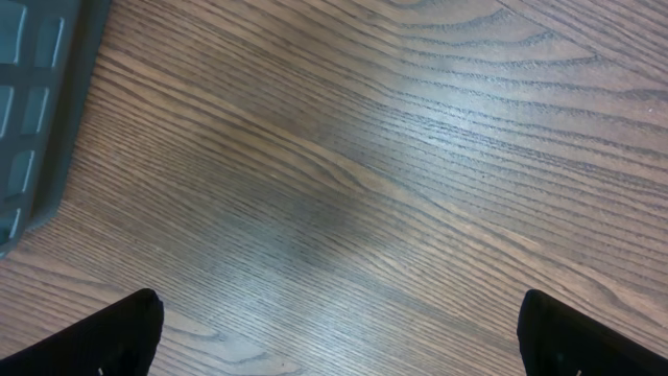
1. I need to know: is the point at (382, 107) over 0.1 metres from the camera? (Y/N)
Y.
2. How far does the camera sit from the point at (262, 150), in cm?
22.7 centimetres.
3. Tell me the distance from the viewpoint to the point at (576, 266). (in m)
0.234 metres.
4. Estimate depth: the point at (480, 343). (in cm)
25.0 centimetres.
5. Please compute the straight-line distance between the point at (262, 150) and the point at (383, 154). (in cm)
8.0 centimetres.
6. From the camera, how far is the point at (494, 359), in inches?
9.9 inches.
